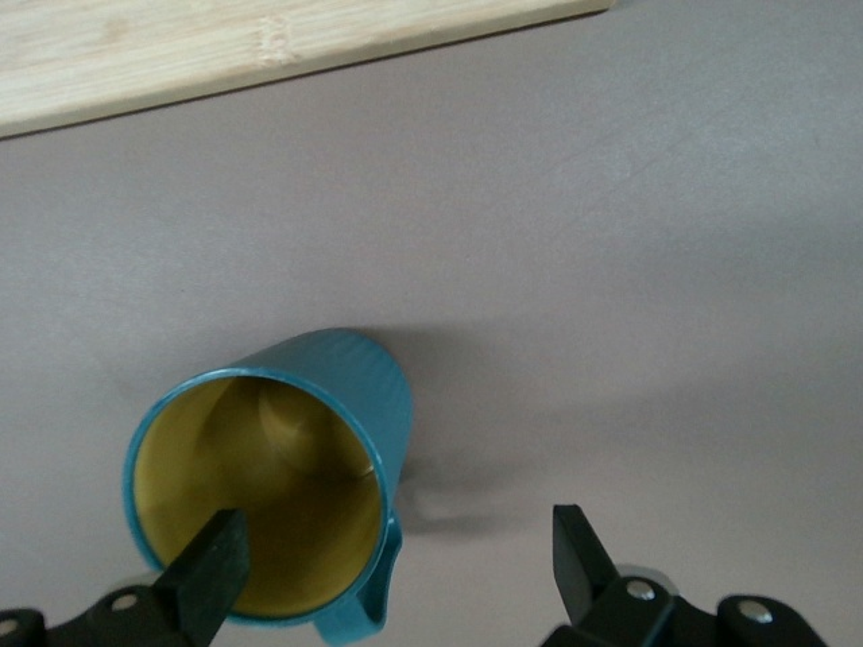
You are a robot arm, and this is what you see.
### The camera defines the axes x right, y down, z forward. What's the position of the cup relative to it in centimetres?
(-6.8, 5.1, 24.2)

